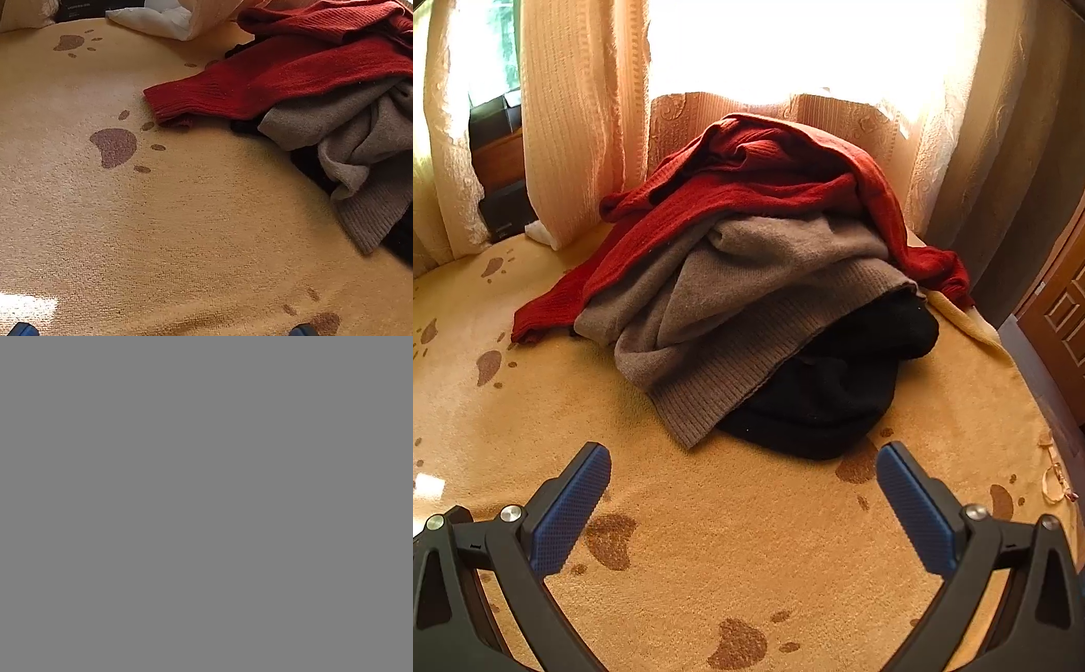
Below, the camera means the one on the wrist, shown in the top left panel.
> In this photo, does the surface at (188, 6) lie less than 0.1 m from the point the shot was taken from? Return a boolean.
false
> Judging by depth only, is the surface at (77, 105) nearer to the viewer than the surface at (209, 271)? Return a boolean.
false
> Report the depth value at the paw-print blanket at (71, 205).
0.198 m
> If I'm looking through this camera, how far away is the surface at (387, 324)?
0.198 m
> Judging from the image, how far is the surface at (292, 12) from the paw-print blanket at (71, 205)?
0.312 m
